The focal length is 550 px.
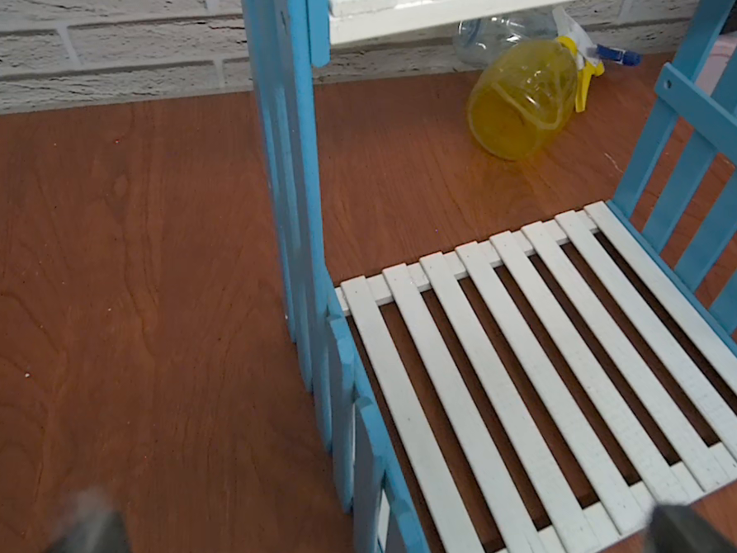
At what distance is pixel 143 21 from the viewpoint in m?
0.549

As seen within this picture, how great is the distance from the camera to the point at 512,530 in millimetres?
326

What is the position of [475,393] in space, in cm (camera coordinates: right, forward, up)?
(7.4, 38.5, -7.3)

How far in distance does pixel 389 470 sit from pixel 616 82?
557mm

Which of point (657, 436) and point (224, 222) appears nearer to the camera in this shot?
point (657, 436)

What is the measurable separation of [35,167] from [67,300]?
0.155m

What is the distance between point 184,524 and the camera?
34.3cm

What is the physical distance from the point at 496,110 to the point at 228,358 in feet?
1.027

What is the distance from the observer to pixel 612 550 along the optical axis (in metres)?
0.335

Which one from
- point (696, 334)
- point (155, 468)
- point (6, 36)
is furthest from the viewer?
point (6, 36)

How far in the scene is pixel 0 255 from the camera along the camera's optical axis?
1.487 feet

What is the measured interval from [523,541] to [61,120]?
532mm

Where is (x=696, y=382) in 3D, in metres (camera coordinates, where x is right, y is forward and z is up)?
(0.225, 0.378, -0.066)

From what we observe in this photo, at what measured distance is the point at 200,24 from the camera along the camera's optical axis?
0.560m

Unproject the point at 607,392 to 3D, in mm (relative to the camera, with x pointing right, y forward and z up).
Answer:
(161, 374, -71)

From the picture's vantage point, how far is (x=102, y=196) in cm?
49.0

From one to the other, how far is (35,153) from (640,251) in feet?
1.780

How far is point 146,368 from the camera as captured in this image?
0.399 meters

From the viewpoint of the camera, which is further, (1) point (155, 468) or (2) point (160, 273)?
(2) point (160, 273)

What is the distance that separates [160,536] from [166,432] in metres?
0.058

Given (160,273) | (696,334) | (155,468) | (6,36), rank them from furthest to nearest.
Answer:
1. (6,36)
2. (160,273)
3. (696,334)
4. (155,468)

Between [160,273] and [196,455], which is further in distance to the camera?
[160,273]

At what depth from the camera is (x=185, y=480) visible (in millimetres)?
357
